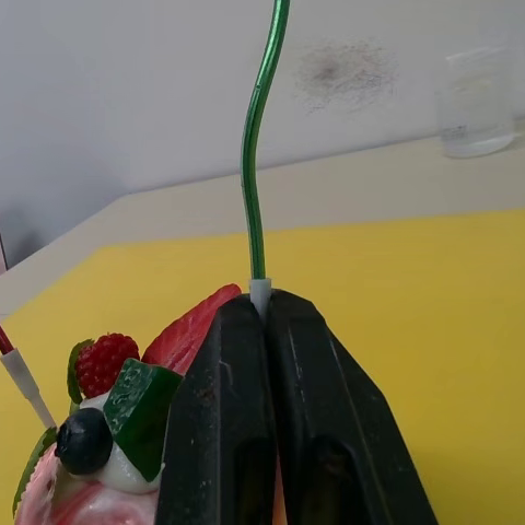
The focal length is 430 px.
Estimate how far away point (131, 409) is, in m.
0.097
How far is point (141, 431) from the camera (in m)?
0.096
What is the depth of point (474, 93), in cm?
41.1
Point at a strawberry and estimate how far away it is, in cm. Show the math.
Pixel: (98, 361)
Opposite edges: (78, 385), (127, 336)
Size in the image = √((127 - 78)² + (385 - 336)²) = 69 px
Actual size ≈ 1.9 cm
Distance from the camera = focal length × actual size / size in the image = 430 × 1.9 / 69 = 11.8 cm
